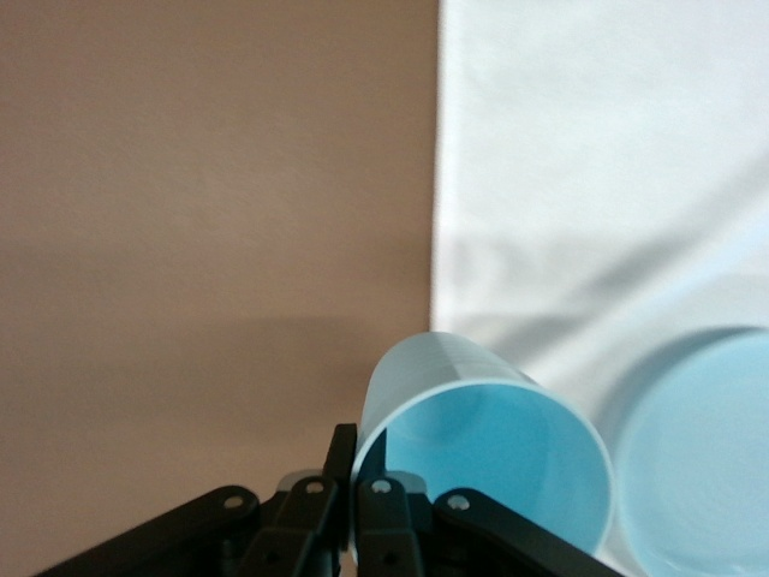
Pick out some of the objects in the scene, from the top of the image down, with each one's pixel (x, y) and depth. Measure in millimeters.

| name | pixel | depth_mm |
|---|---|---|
| white cloth | [602, 183] | 271 |
| light blue plate | [692, 463] | 292 |

